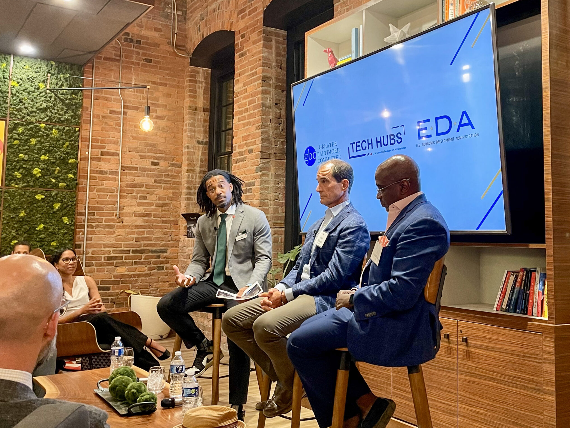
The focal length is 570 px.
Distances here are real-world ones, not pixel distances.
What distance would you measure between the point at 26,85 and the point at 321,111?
4195 millimetres

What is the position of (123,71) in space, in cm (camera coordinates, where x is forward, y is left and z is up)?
(713, 201, 177)

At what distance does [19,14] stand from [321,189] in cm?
415

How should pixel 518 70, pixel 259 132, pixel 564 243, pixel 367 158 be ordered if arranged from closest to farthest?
pixel 564 243 → pixel 518 70 → pixel 367 158 → pixel 259 132

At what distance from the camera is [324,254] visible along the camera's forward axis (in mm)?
2847

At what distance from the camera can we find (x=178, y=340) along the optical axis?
13.3ft

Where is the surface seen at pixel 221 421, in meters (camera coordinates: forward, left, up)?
(1.96, 0.22, -0.72)

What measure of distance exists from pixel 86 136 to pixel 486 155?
5.34m

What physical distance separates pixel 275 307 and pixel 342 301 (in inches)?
27.2

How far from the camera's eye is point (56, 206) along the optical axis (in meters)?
6.71

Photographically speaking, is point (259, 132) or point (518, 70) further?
point (259, 132)

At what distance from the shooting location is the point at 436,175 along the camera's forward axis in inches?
126

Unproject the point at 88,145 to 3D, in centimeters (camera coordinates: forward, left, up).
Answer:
(693, 238, 82)

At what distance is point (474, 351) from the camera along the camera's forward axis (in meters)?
2.84

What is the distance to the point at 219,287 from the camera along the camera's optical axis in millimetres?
3692

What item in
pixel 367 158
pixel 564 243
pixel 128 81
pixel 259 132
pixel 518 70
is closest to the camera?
pixel 564 243

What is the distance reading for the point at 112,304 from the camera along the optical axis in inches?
273

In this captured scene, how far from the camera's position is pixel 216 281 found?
371cm

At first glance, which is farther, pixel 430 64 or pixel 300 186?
pixel 300 186

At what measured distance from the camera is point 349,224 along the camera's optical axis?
2751mm

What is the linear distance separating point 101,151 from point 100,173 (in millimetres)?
279

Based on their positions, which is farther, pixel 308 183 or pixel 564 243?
pixel 308 183

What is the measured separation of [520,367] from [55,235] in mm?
5580
